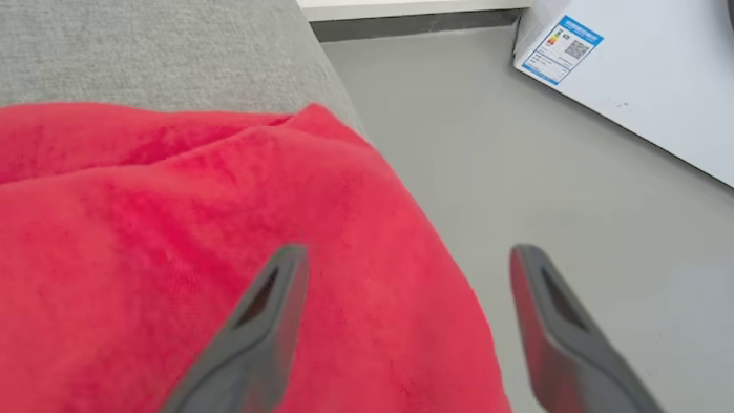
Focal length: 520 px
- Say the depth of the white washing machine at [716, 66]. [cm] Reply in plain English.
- The distance between the lens and the white washing machine at [716, 66] is 74.0 centimetres.
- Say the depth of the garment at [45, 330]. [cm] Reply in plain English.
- The distance between the lens and the garment at [45, 330] is 11.8 centimetres.
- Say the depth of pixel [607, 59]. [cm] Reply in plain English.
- The distance between the lens and pixel [607, 59] is 80.5 centimetres.
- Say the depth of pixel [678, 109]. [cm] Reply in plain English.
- The distance between the lens and pixel [678, 109] is 81.8 centimetres.
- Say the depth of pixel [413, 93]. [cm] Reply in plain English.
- The distance between the lens and pixel [413, 93] is 79.5 centimetres.
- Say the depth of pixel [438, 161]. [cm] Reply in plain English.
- The distance between the lens and pixel [438, 161] is 73.5 centimetres.
